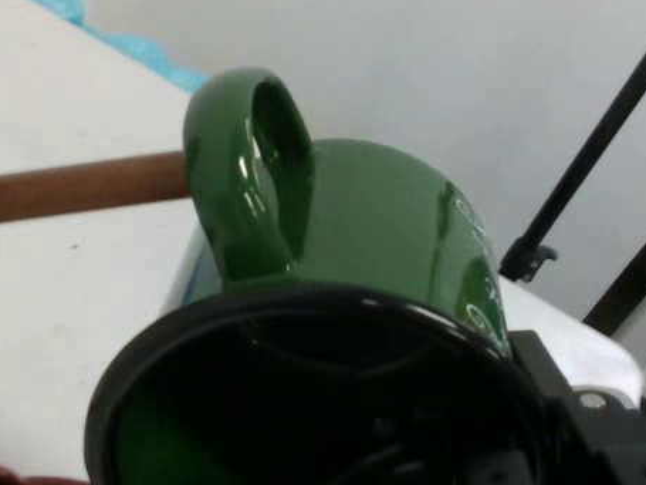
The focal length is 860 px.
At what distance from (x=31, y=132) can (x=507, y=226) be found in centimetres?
71.7

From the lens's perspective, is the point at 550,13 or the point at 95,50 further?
the point at 550,13

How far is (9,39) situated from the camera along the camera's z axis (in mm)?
644

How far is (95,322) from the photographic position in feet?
1.590

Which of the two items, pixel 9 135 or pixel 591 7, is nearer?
pixel 9 135

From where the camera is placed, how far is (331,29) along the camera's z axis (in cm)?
104.7

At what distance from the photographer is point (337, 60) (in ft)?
3.506

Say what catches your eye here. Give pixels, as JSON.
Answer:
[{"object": "green mug", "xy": [345, 238]}]

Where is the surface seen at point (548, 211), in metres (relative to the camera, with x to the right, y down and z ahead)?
(0.217, -0.030, 0.821)

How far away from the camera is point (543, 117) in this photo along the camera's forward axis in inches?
40.86

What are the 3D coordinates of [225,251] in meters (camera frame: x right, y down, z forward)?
(-0.016, 0.001, 0.139)

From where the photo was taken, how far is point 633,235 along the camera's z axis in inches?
43.42

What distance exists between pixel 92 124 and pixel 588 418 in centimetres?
51.8

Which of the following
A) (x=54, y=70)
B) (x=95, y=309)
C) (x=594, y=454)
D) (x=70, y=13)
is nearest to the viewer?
(x=594, y=454)

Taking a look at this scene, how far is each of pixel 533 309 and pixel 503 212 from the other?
0.522 metres

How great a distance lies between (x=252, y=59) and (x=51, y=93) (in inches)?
20.05

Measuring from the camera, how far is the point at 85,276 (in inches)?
19.86

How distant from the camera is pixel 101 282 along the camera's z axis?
1.657 ft
